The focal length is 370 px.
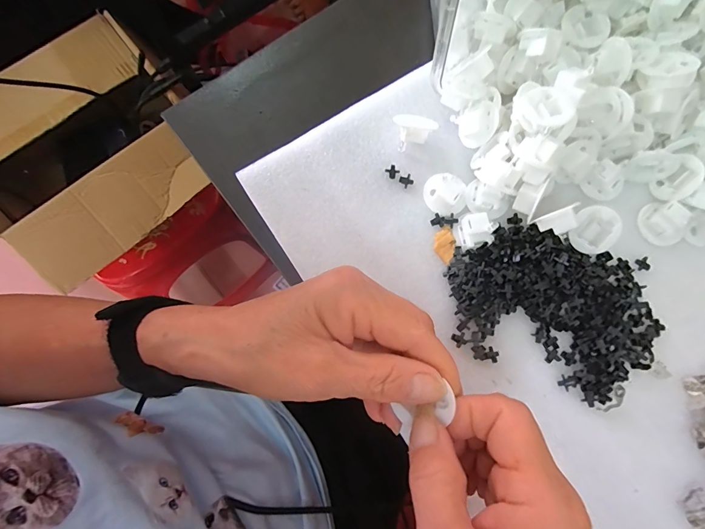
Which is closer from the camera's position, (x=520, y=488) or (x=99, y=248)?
(x=520, y=488)

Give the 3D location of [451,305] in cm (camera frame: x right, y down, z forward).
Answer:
(7.0, 2.9, 26.0)

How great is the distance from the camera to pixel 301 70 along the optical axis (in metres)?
0.31

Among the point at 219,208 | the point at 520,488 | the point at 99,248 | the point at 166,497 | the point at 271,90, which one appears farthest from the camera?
the point at 219,208

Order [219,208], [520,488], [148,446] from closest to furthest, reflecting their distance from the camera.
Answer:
[520,488], [148,446], [219,208]

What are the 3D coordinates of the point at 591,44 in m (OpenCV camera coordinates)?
(0.165, -0.152, 0.255)

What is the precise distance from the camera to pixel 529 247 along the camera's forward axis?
26.0 centimetres

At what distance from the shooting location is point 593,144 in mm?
266

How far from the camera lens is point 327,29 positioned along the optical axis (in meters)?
0.32

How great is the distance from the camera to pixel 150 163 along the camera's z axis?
18.70 inches

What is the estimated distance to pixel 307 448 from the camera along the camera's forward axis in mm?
362

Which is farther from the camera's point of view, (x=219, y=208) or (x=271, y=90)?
(x=219, y=208)

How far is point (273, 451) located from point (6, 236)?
0.42m

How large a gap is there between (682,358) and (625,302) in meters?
0.05

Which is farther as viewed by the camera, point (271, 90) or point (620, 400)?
point (271, 90)

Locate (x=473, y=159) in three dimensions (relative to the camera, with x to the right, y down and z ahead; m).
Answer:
(0.092, -0.080, 0.281)

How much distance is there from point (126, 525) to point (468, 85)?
0.35 m

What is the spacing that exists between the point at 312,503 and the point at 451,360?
9.21 inches

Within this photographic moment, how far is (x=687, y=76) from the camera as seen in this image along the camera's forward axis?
242 millimetres

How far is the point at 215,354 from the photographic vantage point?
176mm

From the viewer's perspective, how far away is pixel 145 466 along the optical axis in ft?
0.81

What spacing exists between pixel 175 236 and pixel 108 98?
21.7 cm

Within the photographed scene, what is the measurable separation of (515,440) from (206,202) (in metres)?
0.58
